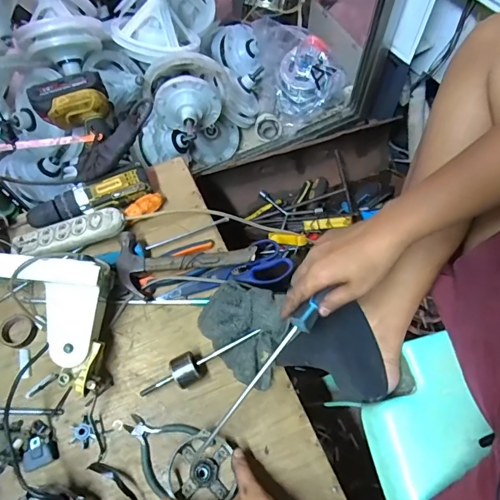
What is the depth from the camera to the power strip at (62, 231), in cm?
61.7
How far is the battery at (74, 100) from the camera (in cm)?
66.6
